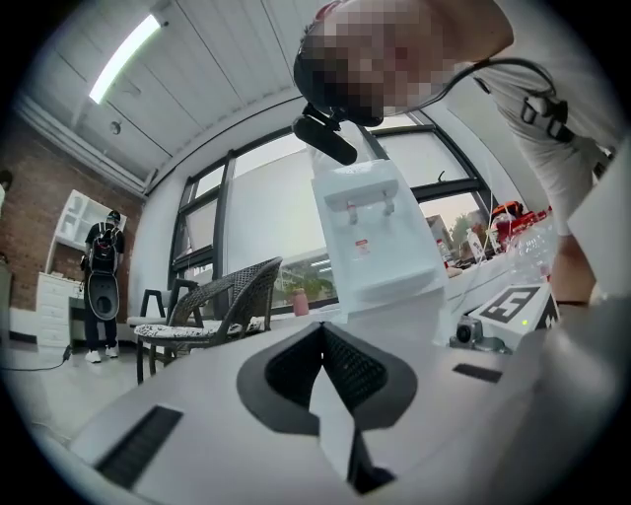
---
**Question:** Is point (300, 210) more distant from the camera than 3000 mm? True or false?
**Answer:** false

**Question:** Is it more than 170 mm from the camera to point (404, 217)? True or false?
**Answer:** true

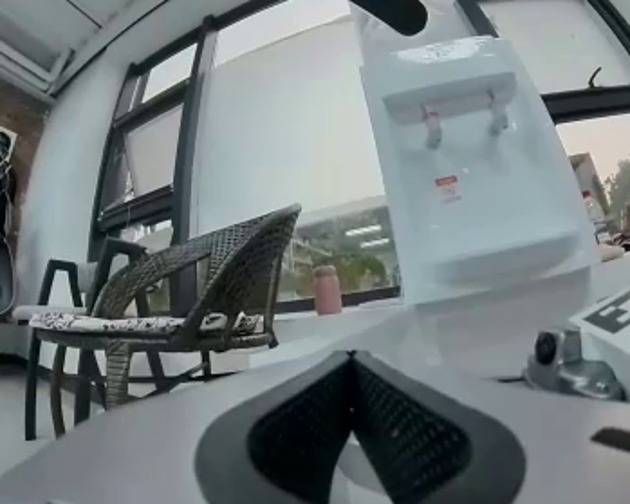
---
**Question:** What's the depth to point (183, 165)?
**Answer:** It's about 1402 mm away.

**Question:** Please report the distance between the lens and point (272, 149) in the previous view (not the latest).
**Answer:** 1643 mm from the camera.

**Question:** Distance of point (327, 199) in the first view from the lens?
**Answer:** Around 449 mm.

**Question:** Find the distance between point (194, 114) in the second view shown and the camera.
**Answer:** 1490 mm, roughly.

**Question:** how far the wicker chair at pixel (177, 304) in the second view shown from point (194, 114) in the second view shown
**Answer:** Best guess: 1106 mm.

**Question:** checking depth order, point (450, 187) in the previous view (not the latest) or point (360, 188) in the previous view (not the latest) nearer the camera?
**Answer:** Point (360, 188) in the previous view (not the latest) is closest.

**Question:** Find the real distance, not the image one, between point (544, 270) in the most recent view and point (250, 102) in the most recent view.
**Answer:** Around 1594 mm, point to point.

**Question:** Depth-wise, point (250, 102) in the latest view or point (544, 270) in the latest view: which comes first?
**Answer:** Closer: point (544, 270) in the latest view

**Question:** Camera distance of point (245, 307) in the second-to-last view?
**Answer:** Its depth is about 328 mm.

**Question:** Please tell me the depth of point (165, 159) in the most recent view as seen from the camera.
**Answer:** Estimated at 1685 mm.

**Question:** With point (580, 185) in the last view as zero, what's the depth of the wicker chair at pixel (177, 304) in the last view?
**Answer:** Roughly 476 mm farther from the camera.

